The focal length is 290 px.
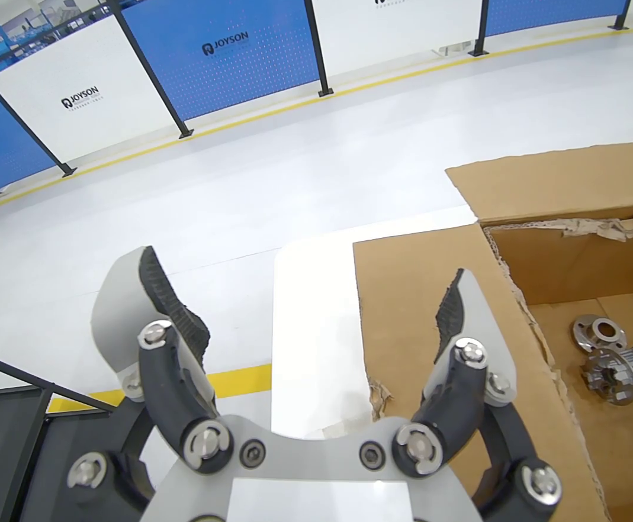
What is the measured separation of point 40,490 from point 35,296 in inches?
48.78

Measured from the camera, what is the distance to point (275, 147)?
2165 millimetres

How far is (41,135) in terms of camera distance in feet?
8.302

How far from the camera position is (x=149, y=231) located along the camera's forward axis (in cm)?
180.3

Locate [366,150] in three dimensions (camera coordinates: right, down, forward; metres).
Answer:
(0.338, -0.744, 1.894)

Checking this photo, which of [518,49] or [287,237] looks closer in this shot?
[287,237]

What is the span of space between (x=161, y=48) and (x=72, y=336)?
2.328 m

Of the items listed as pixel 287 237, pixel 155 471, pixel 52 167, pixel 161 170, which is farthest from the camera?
pixel 52 167

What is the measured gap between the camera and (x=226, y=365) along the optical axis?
113.7 centimetres

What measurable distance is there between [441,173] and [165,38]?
95.70 inches

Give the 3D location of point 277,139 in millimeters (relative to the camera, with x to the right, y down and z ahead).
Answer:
(-312, -967, 2232)

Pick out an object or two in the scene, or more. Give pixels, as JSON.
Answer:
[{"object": "hub", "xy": [622, 362]}]

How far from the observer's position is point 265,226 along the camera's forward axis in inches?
63.06

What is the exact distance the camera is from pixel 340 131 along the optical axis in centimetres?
211.9

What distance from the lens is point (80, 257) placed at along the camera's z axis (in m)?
1.788

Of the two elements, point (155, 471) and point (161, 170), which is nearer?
point (155, 471)

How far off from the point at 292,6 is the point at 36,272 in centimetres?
275.7

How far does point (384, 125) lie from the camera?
2.056 m
